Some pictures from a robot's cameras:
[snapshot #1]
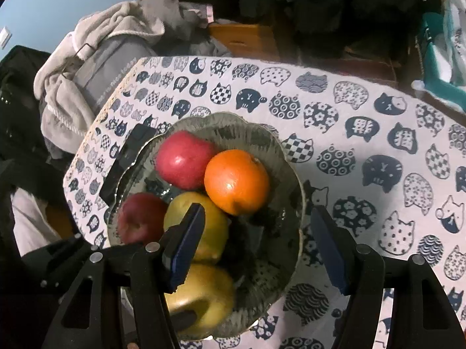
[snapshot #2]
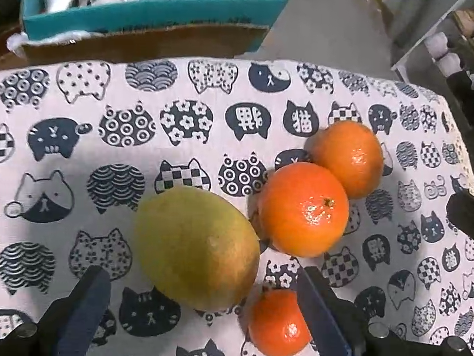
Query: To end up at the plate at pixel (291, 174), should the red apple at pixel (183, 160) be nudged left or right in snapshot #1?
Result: right
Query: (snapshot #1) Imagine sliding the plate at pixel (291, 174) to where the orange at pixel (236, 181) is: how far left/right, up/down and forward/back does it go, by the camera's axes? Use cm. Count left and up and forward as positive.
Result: 4.6, -0.6, 0.4
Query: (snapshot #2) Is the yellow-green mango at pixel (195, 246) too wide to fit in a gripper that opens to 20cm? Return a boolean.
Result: false
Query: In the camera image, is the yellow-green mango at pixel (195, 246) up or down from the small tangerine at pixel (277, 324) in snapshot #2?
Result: up
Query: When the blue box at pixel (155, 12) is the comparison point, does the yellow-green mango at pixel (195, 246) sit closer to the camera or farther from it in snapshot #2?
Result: closer
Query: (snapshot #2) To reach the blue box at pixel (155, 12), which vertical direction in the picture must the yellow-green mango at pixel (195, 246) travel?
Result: up
